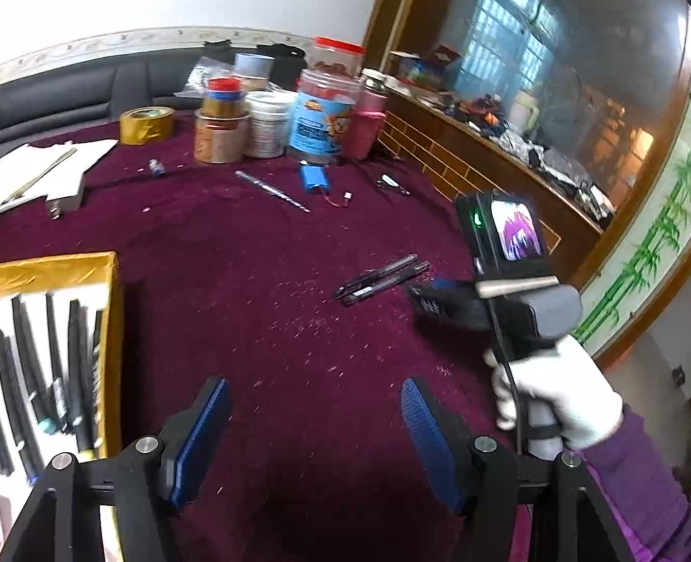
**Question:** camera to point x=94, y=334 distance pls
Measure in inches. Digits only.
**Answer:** 7.2

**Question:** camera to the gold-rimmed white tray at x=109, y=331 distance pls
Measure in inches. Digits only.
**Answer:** 6.7

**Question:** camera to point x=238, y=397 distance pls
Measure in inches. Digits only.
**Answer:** 8.2

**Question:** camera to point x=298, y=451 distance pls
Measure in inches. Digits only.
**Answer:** 7.6

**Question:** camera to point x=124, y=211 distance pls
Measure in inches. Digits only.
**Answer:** 12.2

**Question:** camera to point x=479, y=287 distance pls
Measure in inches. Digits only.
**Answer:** 7.5

